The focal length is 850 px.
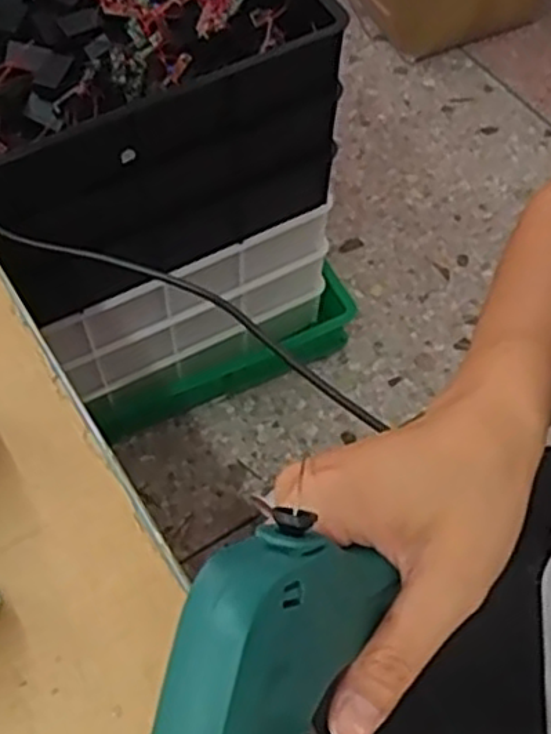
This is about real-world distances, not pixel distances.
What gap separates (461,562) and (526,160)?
134.1 cm

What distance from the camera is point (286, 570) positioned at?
23.1 cm

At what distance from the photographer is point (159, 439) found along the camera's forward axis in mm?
1227

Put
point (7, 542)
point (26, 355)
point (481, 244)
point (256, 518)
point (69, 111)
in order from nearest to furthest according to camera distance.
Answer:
point (7, 542) → point (26, 355) → point (69, 111) → point (256, 518) → point (481, 244)

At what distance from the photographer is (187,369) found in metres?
1.168

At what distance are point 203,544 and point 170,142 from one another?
1.788 feet

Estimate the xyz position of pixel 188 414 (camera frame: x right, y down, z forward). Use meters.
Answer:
(-0.130, 0.071, 1.247)

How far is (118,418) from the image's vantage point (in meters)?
1.130

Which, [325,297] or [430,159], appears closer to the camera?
[325,297]

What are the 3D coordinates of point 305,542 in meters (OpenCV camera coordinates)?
(0.008, 0.050, 0.242)

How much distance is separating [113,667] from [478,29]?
1541 mm

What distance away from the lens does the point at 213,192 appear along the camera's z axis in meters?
0.941

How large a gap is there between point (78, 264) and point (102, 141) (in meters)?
0.163

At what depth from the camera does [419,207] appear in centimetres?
144.2

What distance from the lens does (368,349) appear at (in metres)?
1.298

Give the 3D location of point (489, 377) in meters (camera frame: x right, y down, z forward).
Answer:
(0.084, 0.004, 0.339)

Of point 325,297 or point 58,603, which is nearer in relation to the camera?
point 58,603

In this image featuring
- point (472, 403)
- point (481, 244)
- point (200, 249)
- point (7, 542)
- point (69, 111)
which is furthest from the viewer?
point (481, 244)

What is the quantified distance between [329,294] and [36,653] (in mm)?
937

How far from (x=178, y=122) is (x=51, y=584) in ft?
1.928

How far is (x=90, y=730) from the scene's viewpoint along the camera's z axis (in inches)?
12.71

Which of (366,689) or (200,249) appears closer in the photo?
(366,689)

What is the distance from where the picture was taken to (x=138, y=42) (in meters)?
0.879
